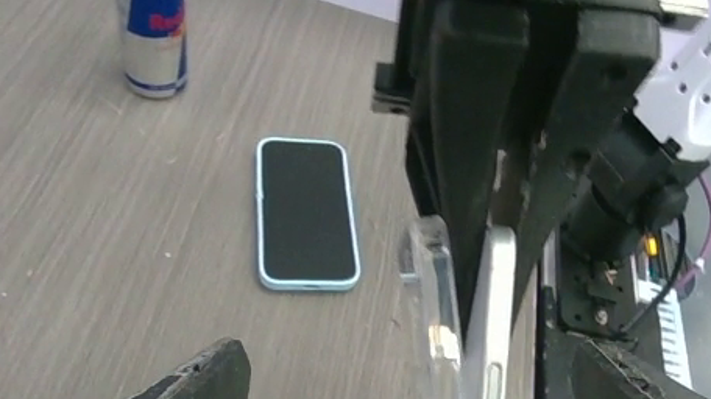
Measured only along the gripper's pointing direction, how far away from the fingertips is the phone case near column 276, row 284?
23.4cm
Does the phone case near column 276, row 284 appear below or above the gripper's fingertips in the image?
Above
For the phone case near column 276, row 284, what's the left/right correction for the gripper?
Left by 11.4cm
